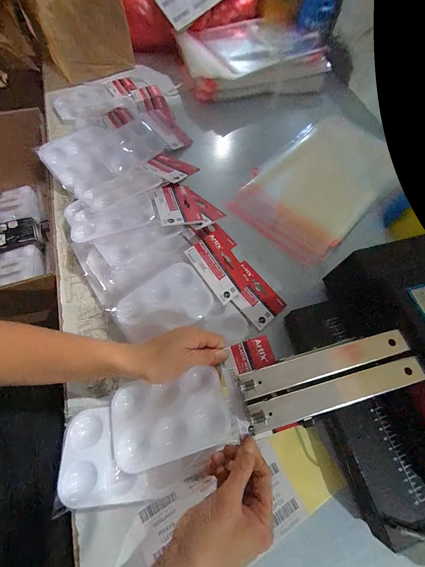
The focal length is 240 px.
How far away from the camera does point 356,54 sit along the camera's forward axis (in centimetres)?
58.8

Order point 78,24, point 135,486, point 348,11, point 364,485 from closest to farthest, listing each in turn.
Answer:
point 135,486 < point 364,485 < point 78,24 < point 348,11

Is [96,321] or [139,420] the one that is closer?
[139,420]

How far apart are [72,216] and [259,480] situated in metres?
0.431

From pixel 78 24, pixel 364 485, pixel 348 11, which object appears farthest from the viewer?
pixel 348 11

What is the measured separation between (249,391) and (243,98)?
64.9cm

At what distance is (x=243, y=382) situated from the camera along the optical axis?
0.242 meters

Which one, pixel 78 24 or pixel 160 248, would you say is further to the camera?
pixel 78 24

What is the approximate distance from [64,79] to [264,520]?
1068 mm

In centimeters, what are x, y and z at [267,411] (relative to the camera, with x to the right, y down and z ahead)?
(5.4, 12.5, 23.3)

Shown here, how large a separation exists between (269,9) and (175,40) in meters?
0.256

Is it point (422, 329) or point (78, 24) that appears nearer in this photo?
point (422, 329)

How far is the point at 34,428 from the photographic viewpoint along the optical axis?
27.8 centimetres

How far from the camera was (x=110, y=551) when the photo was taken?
256mm

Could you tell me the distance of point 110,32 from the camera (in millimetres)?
532

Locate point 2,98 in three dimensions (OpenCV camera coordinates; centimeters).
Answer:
(-67.1, -59.1, 75.5)

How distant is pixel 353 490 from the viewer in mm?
278

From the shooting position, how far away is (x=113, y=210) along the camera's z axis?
36.7cm

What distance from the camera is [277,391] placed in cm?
24.1

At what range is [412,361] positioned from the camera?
0.252 m

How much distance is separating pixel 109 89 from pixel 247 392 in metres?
0.706

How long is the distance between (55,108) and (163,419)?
65.7 centimetres

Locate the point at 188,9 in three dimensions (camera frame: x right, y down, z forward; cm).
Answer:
(-5.4, -62.9, 54.3)
